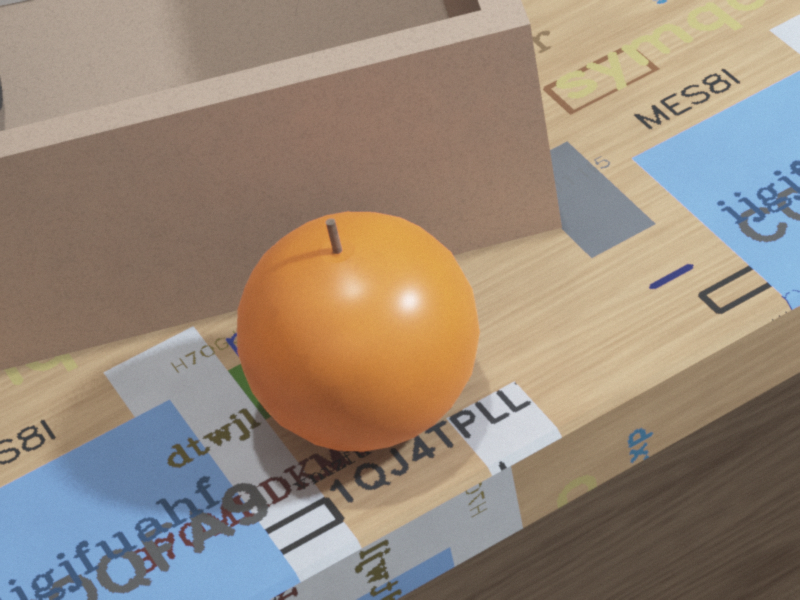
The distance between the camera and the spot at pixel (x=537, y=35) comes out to 724 mm.
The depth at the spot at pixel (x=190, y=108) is 606 mm.
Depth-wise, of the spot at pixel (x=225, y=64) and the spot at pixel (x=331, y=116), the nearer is the spot at pixel (x=331, y=116).
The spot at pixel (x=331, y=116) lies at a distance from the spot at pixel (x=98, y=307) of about 90 mm.
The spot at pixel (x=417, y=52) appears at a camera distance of 607 mm.
